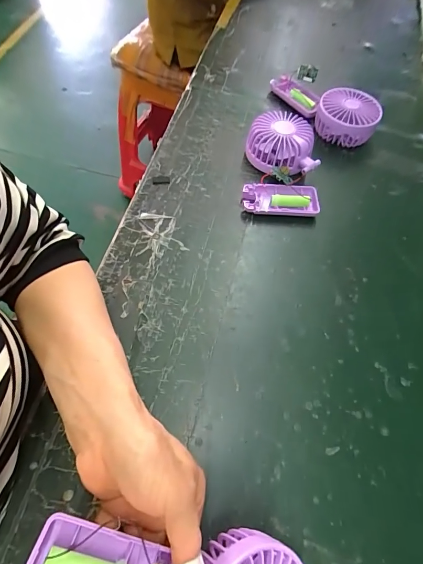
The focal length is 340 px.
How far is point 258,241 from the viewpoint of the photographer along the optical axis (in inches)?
16.05

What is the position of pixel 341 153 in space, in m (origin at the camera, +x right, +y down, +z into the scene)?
(0.192, -0.189, 0.502)

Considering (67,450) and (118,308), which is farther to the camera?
(118,308)

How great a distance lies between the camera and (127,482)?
0.19 meters

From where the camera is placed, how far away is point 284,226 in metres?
0.42

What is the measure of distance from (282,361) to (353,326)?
0.296ft

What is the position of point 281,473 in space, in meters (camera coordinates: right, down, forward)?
(0.061, 0.165, 0.283)

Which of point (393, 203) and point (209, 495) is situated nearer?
point (209, 495)

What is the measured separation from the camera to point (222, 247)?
0.40 m

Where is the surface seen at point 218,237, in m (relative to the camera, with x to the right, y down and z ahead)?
(0.009, -0.053, 0.408)

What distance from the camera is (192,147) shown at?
0.49 meters

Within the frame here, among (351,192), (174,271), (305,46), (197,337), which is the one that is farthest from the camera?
(305,46)

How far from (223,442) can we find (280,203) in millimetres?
284

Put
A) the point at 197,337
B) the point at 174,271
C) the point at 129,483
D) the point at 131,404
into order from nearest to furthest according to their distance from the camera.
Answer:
the point at 129,483
the point at 131,404
the point at 197,337
the point at 174,271

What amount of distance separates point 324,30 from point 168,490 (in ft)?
2.78

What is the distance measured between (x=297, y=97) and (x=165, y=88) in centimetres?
57.0

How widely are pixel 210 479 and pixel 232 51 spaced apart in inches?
25.62

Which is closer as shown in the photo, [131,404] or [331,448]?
[131,404]

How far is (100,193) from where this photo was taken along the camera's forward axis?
56.75 inches

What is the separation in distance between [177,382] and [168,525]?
138mm

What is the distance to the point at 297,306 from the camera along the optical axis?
1.198 feet

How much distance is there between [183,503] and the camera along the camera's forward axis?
0.19 meters

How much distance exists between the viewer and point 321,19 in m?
0.72
